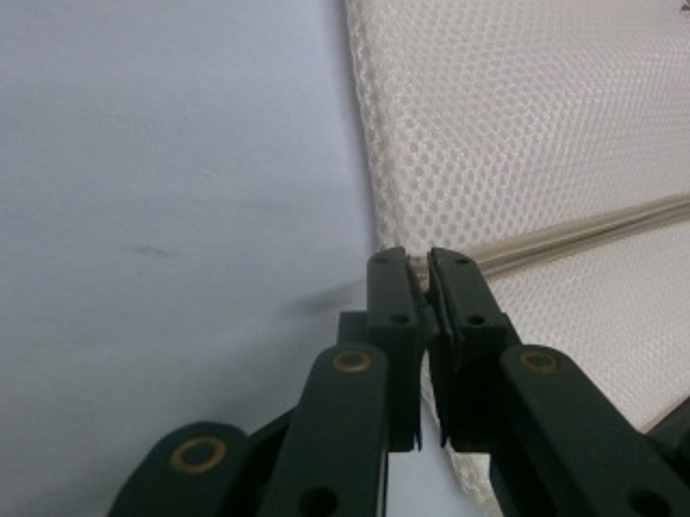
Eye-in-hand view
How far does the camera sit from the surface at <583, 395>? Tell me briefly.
Approximately 0.061 m.
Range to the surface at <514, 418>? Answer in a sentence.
It's 0.063 m away.
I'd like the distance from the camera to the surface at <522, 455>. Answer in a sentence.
I'd say 0.063 m.
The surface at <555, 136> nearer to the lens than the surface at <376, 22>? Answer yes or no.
no
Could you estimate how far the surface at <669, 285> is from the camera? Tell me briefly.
0.235 m.
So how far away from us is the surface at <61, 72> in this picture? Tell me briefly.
Roughly 0.102 m from the viewpoint.
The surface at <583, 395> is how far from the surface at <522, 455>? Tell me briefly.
0.012 m
